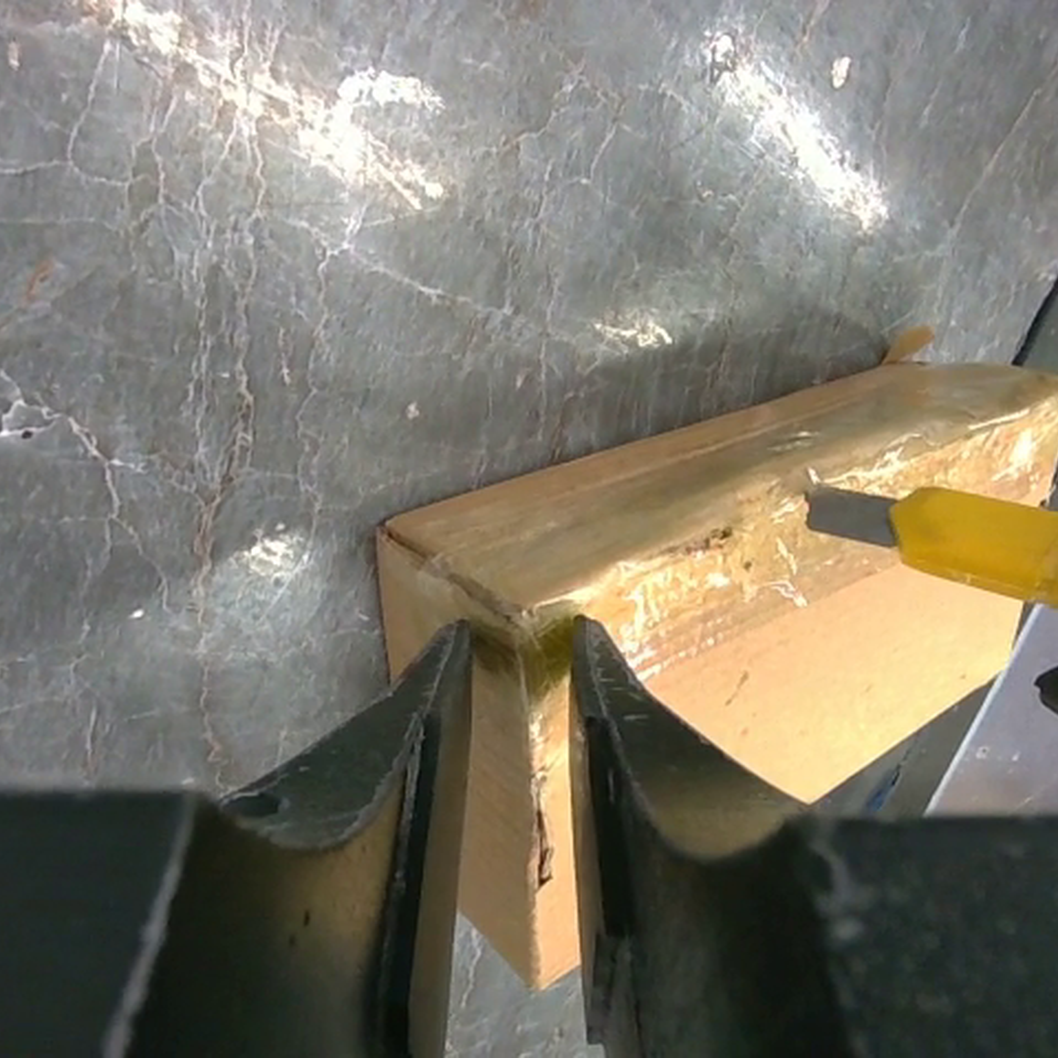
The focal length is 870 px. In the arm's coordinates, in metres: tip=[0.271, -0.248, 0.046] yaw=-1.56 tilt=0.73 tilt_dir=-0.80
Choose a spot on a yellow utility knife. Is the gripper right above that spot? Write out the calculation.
Yellow utility knife: pixel (1023, 552)
Going straight down, the gripper lands at: (514, 640)
Offset right in the picture ≈ 0.073 m
Offset up in the picture ≈ 0.016 m
Picture right, in the arm's axes = (cos(yaw), sin(yaw)) = (cos(-1.56), sin(-1.56)) = (0.011, -1.000)
Picture up, in the arm's axes = (-sin(yaw), cos(yaw)) = (1.000, 0.011)
Move = offset right * picture right + offset up * picture up = 0.073 * (0.011, -1.000) + 0.016 * (1.000, 0.011) = (0.017, -0.073) m
Target = tip + move = (0.271, -0.248) + (0.017, -0.073) = (0.288, -0.321) m
Length of the move = sqrt(0.017^2 + (-0.073)^2) = 0.075 m
Lined up (within 0.02 m)? 0.075 >= 0.02, so no
